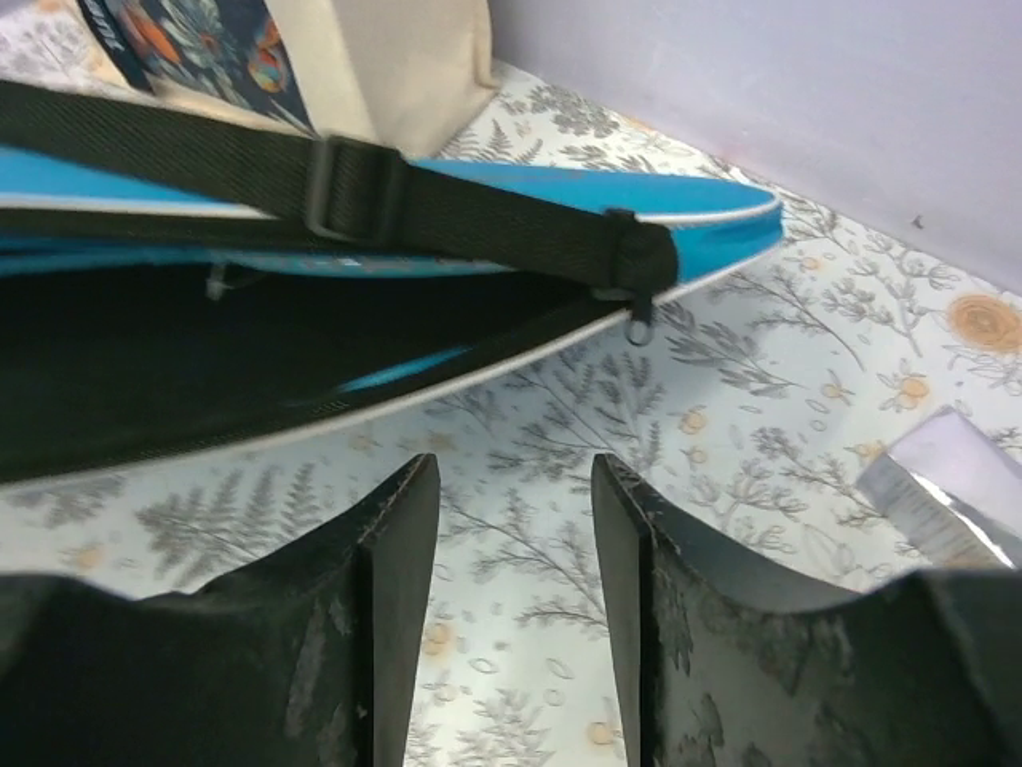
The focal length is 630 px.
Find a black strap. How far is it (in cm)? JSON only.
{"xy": [342, 190], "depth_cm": 14.3}
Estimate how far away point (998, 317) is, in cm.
34.1
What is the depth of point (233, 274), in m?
0.187
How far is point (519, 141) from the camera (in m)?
0.448
